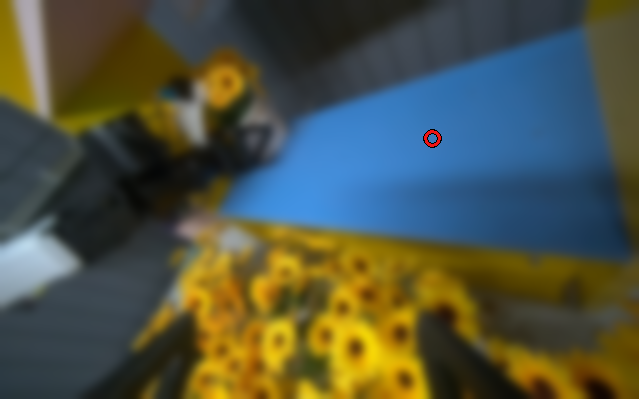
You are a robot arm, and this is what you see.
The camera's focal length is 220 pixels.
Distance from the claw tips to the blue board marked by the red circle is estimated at 0.218 m.
